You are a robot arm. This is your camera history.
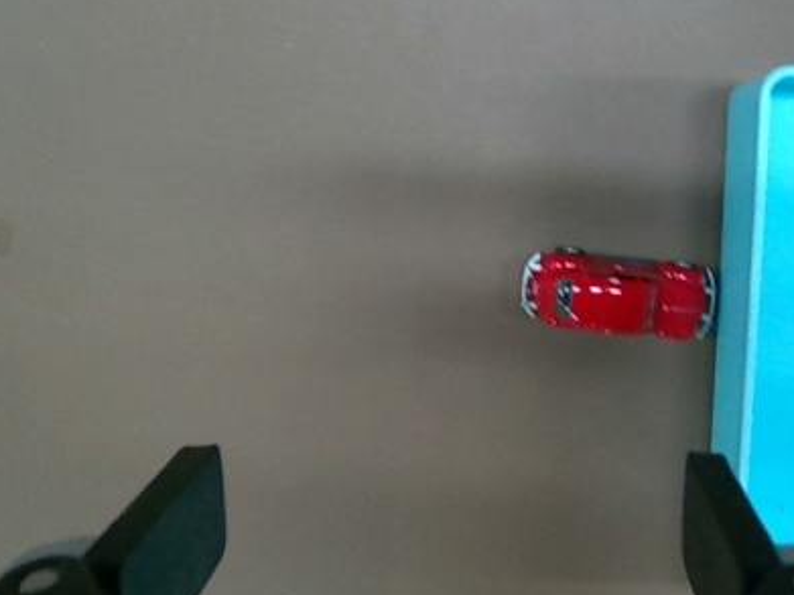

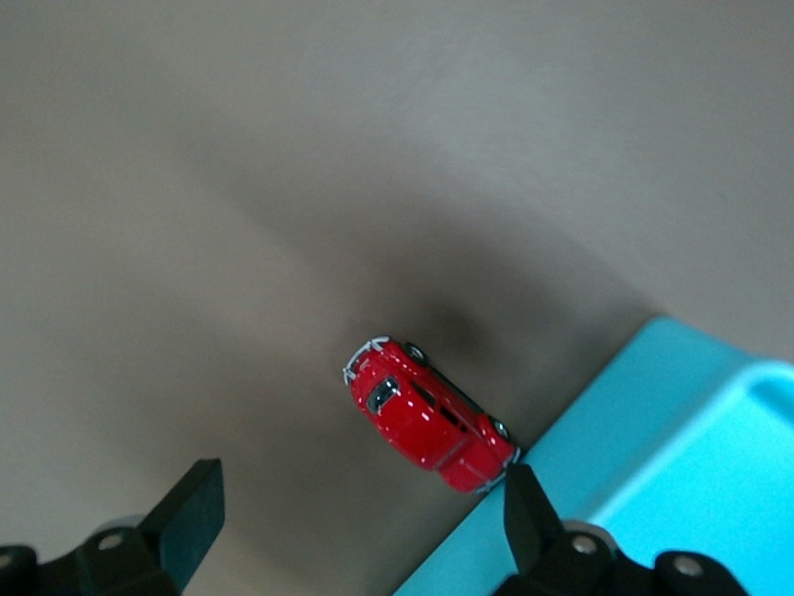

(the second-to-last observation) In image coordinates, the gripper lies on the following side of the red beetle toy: left.
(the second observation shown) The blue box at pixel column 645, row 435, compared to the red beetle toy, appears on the right side in the image.
